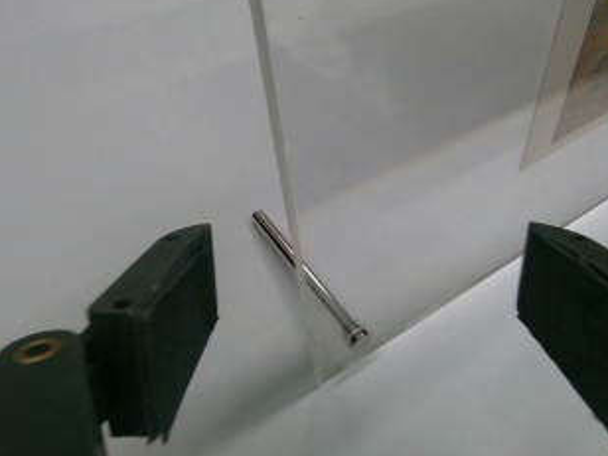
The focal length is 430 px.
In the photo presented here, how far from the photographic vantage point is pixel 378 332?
0.485 feet

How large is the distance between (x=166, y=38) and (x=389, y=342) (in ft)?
0.692

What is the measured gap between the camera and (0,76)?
225 millimetres

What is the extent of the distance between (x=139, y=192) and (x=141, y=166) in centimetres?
1.5

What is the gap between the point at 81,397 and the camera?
0.179 ft

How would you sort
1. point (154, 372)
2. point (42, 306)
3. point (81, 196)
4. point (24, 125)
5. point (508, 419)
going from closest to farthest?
point (154, 372) < point (508, 419) < point (42, 306) < point (81, 196) < point (24, 125)

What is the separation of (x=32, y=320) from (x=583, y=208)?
8.77 inches

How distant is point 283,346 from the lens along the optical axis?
5.71 inches

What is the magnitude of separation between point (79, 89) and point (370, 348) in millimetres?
191

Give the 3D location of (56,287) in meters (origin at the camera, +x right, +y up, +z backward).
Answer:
(-0.089, -0.021, -0.157)

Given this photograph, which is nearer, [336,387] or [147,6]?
[336,387]

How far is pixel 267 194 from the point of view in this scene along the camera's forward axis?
7.22 inches

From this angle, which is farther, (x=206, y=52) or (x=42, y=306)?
(x=206, y=52)

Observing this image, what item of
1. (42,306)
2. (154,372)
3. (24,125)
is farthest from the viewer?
(24,125)

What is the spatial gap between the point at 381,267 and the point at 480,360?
0.154 feet

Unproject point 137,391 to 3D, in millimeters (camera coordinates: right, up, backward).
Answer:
(-26, -26, -68)

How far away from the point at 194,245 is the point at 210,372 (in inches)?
2.69

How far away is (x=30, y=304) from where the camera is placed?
15.3cm

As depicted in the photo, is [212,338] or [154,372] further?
[212,338]

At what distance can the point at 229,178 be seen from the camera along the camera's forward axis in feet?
0.618

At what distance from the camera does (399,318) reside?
15.1 centimetres

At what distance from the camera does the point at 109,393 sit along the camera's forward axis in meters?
0.069

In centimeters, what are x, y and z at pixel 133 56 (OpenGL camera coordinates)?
(-9.4, 9.4, -23.8)
